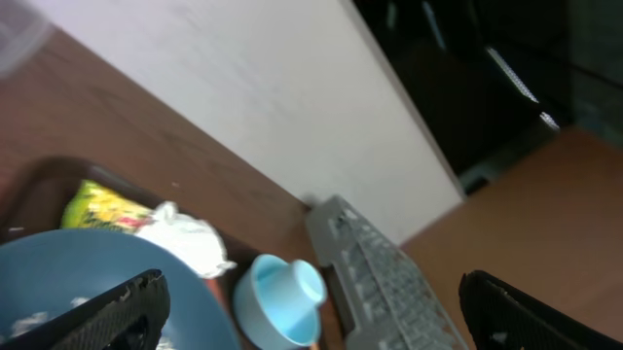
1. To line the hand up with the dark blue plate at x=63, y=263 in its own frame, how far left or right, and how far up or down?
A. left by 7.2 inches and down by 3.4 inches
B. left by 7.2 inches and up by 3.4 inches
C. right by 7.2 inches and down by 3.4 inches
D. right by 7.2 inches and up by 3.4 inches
A
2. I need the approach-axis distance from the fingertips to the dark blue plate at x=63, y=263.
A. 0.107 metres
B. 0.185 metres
A
